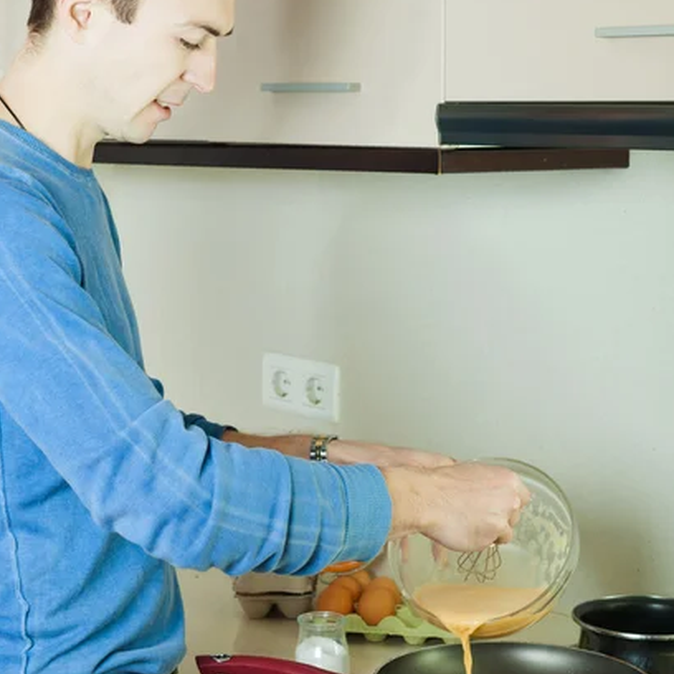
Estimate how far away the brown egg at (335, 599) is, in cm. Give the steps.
Opposite edges: (316, 599), (356, 599)
Actual span ≈ 5.3 cm
Span in the image = 356 - 316 = 40 px
Focal length ≈ 1470 px
Depth = focal length · actual span / span in the image = 1470 · 5.3 / 40 = 194.8 cm
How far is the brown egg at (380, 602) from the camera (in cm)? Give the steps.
Opposite edges: (390, 581), (370, 625)
Actual span ≈ 6.2 cm
Span in the image = √((390 - 370)² + (625 - 581)²) = 48 px
Depth = focal length · actual span / span in the image = 1470 · 6.2 / 48 = 189.9 cm
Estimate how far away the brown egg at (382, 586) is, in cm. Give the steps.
Opposite edges: (369, 582), (401, 602)
Actual span ≈ 5.0 cm
Span in the image = √((401 - 369)² + (602 - 582)²) = 38 px
Depth = focal length · actual span / span in the image = 1470 · 5.0 / 38 = 193.4 cm
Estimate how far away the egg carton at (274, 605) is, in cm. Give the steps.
Opposite edges: (238, 603), (312, 603)
Actual span ≈ 9.9 cm
Span in the image = 312 - 238 = 74 px
Depth = focal length · actual span / span in the image = 1470 · 9.9 / 74 = 196.7 cm
